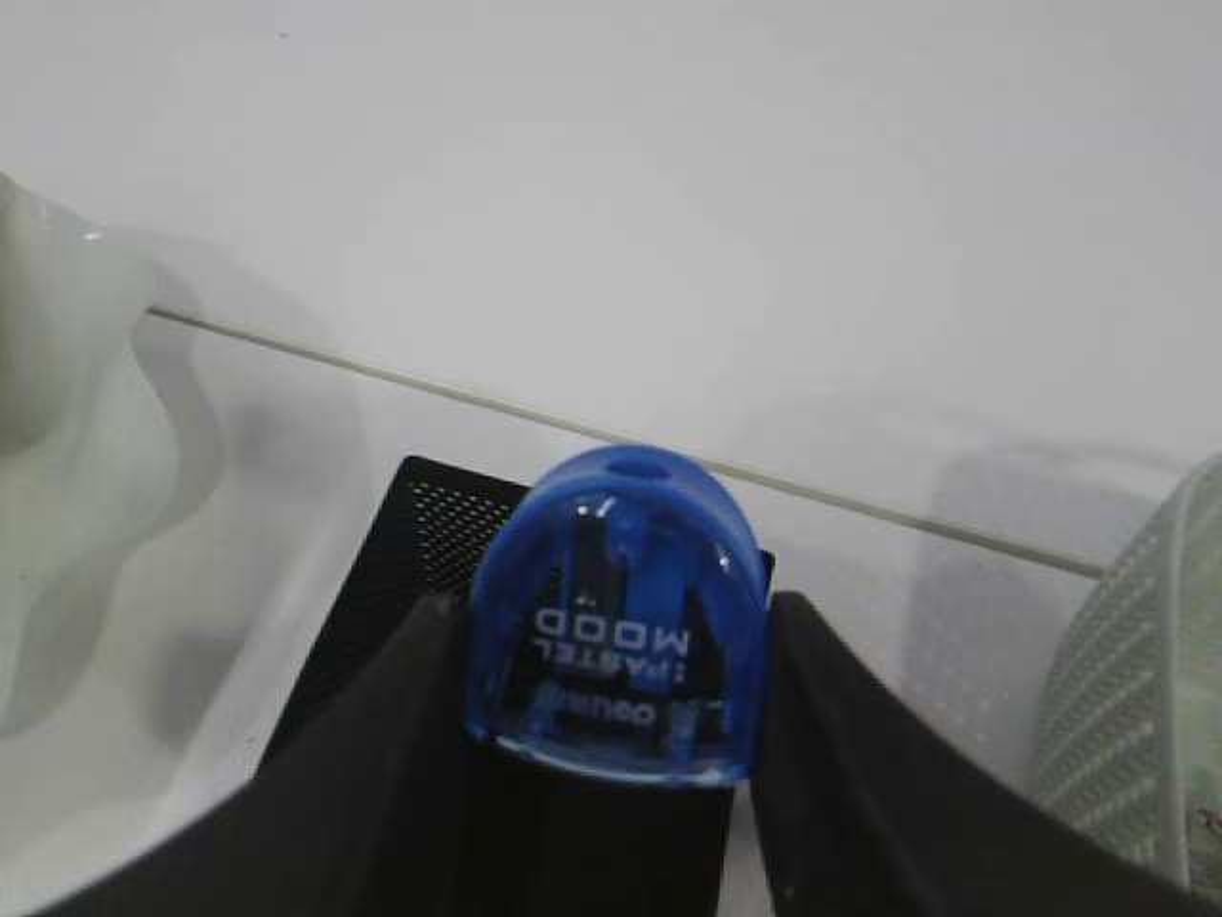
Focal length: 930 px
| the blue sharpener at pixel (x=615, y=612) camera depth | 11cm |
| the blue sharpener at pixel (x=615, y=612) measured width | 3cm |
